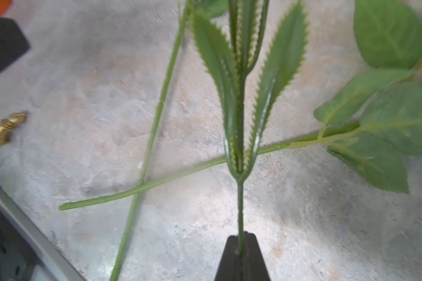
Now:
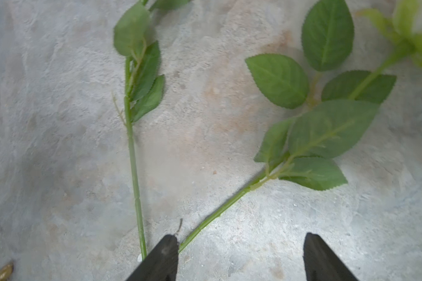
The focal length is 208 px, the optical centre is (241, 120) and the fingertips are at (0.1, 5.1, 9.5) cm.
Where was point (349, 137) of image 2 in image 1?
out of view
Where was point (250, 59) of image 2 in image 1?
out of view
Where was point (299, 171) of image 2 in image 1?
[357, 152]
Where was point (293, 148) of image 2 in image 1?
[367, 119]
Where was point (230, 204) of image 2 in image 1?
[256, 153]
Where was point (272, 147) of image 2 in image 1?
[341, 106]
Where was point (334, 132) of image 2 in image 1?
out of view
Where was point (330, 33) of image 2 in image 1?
out of view
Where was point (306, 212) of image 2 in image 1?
[340, 203]
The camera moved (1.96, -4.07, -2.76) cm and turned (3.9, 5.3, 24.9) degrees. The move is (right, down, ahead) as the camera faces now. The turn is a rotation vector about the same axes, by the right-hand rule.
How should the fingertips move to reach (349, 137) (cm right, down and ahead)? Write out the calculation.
In image 1: out of view, so can't triangulate
Depth by eye: about 14.8 cm
Right of the camera = (x - centre x) * depth / focal length = (349 - 241) * 14.8 / 208 = 7.7 cm
Down from the camera = (y - centre y) * depth / focal length = (137 - 120) * 14.8 / 208 = 1.2 cm
Offset = (right, down, depth) - fingertips = (7.7, 1.2, 14.8) - (0.1, 5.1, 9.5) = (7.6, -3.9, 5.3) cm
If I closed now, would that point be between the fingertips? no
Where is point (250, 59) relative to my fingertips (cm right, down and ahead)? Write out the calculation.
In image 1: out of view, so can't triangulate
Depth by eye: about 16.7 cm
Right of the camera: about 0.7 cm
Down from the camera: about -4.5 cm
Offset = (right, down, depth) - fingertips = (0.7, -4.5, 16.7) - (0.1, 5.1, 9.5) = (0.6, -9.6, 7.2) cm
If I closed now, would that point be between the fingertips? no
